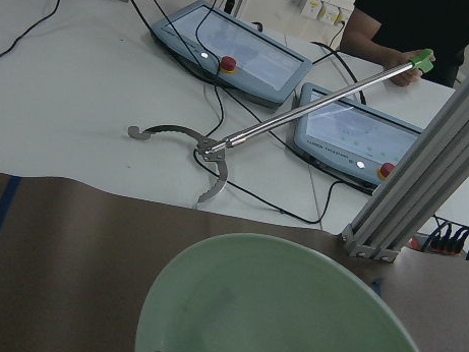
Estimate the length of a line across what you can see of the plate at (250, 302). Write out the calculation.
Actual span ≈ 13.8 cm
Opposite edges: (144, 302), (384, 302)
Apparent span = 384 - 144 = 240 px
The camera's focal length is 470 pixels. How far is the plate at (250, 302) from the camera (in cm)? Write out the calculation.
Depth = focal length * actual span / apparent span = 470 * 13.8 / 240 = 27.0 cm
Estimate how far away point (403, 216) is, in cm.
52.1
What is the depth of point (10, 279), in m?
0.40
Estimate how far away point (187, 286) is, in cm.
27.9
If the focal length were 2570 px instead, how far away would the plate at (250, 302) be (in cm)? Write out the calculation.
Depth = focal length * actual span / apparent span = 2570 * 13.8 / 240 = 147.8 cm
